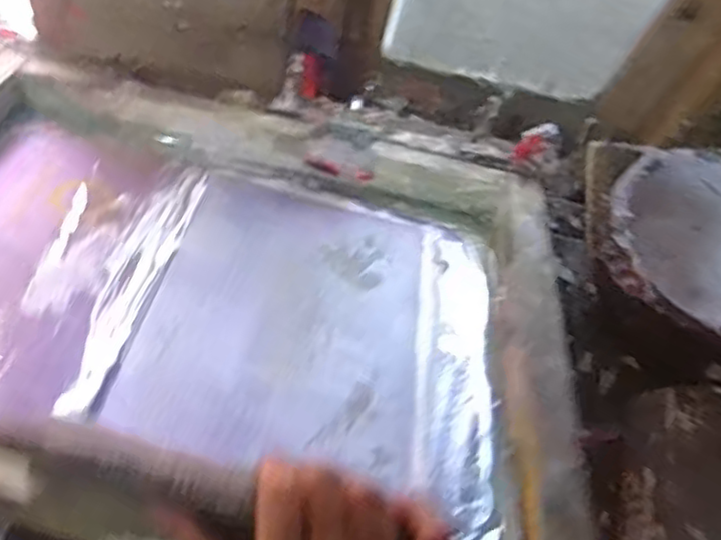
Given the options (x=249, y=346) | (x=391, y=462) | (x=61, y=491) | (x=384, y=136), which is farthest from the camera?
(x=384, y=136)

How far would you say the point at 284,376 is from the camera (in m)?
0.485

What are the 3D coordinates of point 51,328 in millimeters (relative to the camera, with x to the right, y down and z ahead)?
(-228, 43, 461)

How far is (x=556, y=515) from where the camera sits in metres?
0.404

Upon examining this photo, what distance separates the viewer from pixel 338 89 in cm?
87.4

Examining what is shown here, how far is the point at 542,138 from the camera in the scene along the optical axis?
2.313 feet

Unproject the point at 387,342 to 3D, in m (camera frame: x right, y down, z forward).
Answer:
(0.018, 0.058, 0.532)

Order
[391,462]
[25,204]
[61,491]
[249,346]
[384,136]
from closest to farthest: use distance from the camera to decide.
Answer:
[61,491] < [391,462] < [249,346] < [25,204] < [384,136]

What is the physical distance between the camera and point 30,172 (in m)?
0.586

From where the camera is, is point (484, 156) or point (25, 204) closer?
point (25, 204)

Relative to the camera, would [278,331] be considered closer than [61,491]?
No

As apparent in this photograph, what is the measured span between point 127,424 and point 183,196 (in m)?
0.254

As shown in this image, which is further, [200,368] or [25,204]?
[25,204]

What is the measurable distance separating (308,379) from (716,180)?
1.524ft

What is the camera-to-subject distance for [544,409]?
0.460 meters

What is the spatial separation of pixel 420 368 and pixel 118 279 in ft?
0.809

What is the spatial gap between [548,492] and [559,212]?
407 mm

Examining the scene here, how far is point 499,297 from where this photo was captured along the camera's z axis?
592 millimetres

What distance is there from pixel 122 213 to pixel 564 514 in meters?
0.416

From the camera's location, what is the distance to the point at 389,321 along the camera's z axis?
0.549 meters

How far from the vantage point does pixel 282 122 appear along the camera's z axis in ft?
2.236

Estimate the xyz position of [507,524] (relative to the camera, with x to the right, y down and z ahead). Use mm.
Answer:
(86, 156, 418)

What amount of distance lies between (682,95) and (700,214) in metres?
0.209
